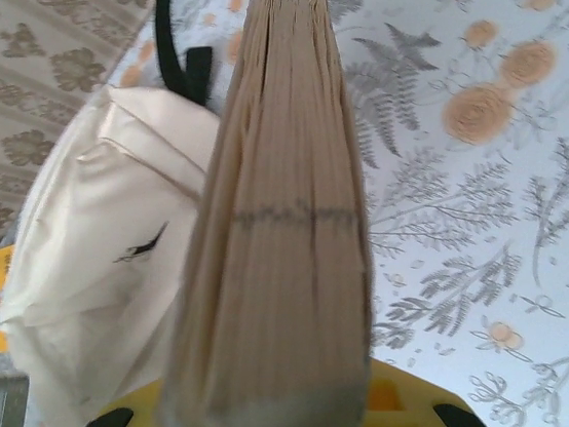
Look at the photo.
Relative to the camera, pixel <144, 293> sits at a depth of 33.4 cm.
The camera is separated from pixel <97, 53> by 53.0 cm.
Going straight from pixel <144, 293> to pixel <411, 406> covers 30.6 cm.
